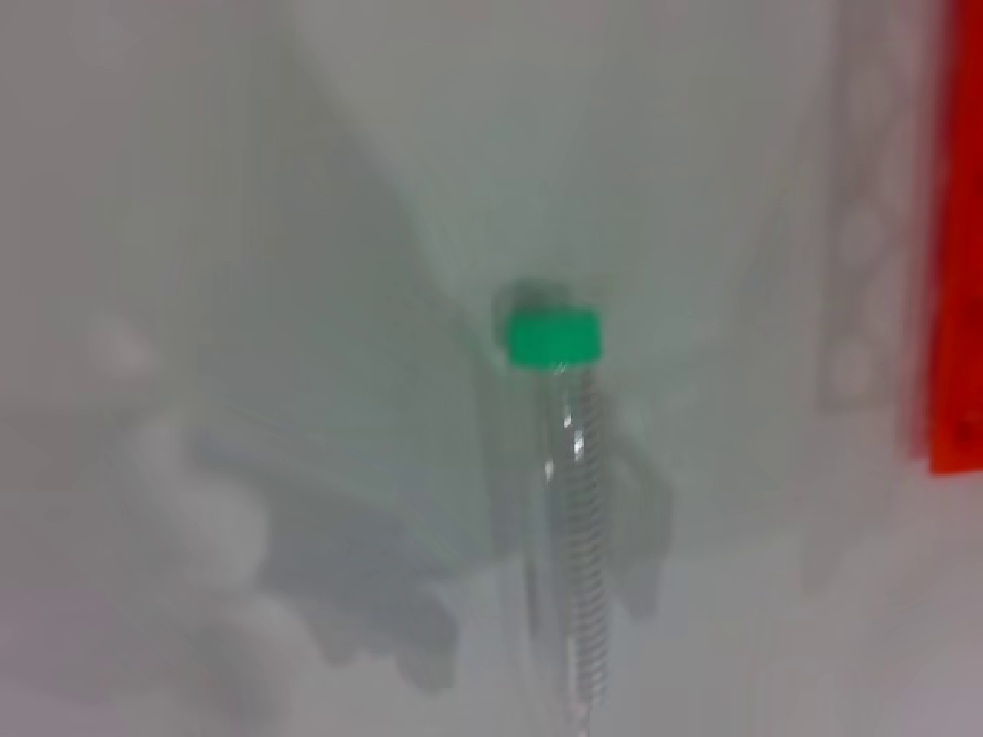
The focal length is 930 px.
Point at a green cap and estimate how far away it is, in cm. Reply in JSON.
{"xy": [555, 338], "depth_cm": 20.1}
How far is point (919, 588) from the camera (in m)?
0.283
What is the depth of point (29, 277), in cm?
17.5
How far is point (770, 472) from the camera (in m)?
0.250
